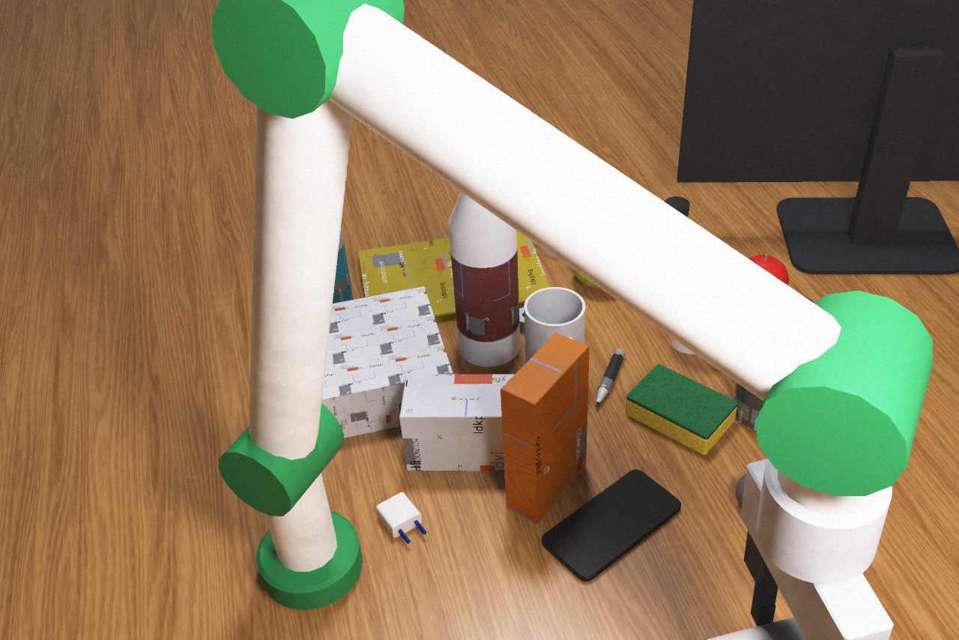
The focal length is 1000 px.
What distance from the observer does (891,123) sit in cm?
121.7

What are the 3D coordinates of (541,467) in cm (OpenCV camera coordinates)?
(6.0, 14.4, 97.3)

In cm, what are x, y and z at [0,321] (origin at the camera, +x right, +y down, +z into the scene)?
(-63.2, 0.2, 131.6)

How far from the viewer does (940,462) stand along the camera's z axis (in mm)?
1055

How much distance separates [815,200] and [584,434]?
1.977 ft

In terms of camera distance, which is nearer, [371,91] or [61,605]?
[371,91]

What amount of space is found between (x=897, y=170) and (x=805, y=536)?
32.56 inches

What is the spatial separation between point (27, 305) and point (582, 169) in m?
1.047

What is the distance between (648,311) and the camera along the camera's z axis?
0.537 meters

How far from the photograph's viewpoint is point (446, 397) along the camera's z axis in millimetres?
1047

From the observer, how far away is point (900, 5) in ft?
3.770

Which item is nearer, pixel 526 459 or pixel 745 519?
pixel 745 519

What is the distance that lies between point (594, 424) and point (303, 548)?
1.198 feet

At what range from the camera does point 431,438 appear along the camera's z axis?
41.25 inches

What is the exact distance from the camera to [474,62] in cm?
182.6

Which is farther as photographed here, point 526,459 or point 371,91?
point 526,459

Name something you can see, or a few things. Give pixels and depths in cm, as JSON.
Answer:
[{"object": "marker", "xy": [610, 375], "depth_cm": 116.2}, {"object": "box", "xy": [545, 426], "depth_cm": 94.4}]

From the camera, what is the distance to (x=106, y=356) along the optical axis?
4.108 ft
